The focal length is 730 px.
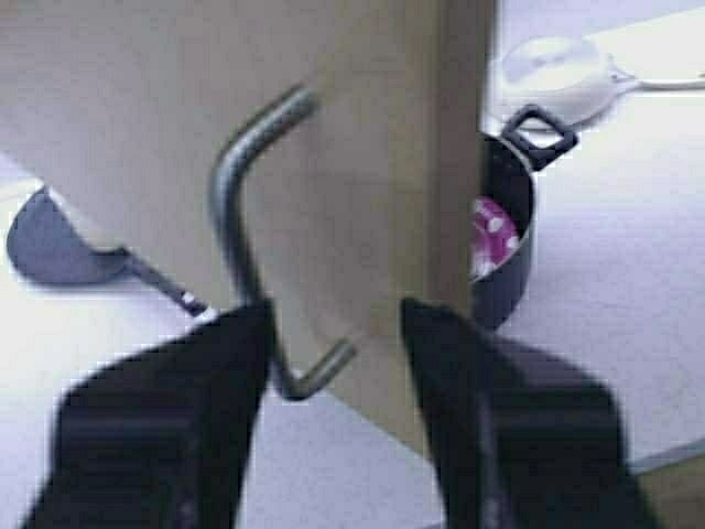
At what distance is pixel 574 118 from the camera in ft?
2.461

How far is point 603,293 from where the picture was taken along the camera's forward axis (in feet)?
1.993

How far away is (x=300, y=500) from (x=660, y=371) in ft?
0.944

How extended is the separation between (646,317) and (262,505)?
0.334 metres

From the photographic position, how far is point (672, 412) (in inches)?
21.05

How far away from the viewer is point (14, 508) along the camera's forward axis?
0.566 meters

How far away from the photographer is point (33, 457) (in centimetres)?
59.2

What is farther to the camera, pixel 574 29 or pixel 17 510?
pixel 574 29

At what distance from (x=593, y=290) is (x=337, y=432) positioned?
0.243 m

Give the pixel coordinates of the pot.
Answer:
(507, 291)

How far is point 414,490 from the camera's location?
1.733 ft

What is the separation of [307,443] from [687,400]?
28.5cm

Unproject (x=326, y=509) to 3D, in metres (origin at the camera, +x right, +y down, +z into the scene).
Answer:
(-0.021, 0.164, 0.528)

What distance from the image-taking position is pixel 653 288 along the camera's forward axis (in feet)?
1.981

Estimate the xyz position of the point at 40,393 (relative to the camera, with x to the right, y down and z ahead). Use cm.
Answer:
(-27.3, 9.6, 63.2)

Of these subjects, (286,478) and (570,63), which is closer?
(286,478)

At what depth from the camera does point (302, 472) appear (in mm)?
549
